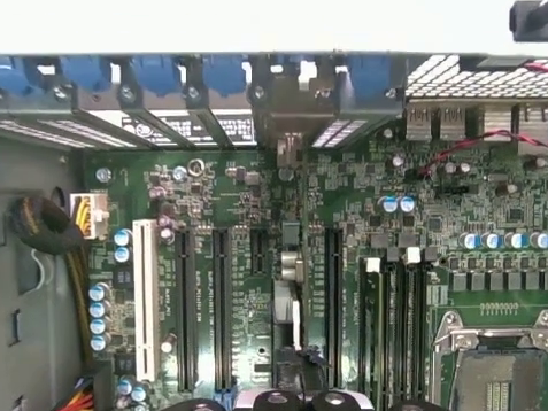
range to pixel (507, 147) - 0.23 m.
measured depth of pixel (498, 84) - 0.19 m.
dist pixel (498, 84) to pixel (211, 396) - 0.21 m.
front-most of pixel (179, 181), pixel (132, 18) - Pixel (132, 18).
pixel (132, 18) to pixel (179, 181) dist - 0.15 m.
camera-to-pixel (477, 313) distance - 0.25 m.
pixel (211, 396) distance to camera - 0.25 m.
